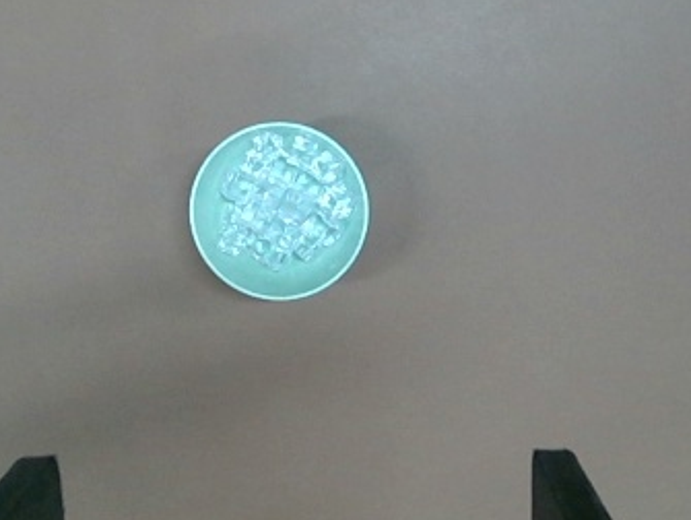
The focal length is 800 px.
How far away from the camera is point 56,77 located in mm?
636

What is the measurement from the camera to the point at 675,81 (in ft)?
2.067

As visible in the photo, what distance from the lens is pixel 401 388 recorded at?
679 millimetres

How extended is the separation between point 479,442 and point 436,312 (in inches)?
4.61

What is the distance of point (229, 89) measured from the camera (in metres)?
0.636

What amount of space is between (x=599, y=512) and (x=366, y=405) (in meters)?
0.560

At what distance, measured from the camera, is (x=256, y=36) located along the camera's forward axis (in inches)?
24.71

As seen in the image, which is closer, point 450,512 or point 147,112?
point 147,112

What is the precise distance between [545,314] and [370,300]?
0.476 ft

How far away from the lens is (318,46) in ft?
2.061

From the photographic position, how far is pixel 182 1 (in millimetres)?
623

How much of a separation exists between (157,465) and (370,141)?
1.069 feet

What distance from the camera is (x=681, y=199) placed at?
647 millimetres

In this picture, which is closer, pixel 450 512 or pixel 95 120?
pixel 95 120

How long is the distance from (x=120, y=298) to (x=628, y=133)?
0.437 m

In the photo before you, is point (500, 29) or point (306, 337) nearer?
point (500, 29)

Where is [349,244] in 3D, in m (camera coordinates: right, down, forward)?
(0.003, -0.013, 0.611)

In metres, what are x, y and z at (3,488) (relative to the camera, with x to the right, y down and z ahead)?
(-0.058, 0.038, 0.140)

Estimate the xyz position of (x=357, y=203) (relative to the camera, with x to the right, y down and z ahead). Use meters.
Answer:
(0.009, -0.044, 0.611)

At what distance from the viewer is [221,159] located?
23.89 inches

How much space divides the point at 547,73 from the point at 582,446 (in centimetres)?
31.3
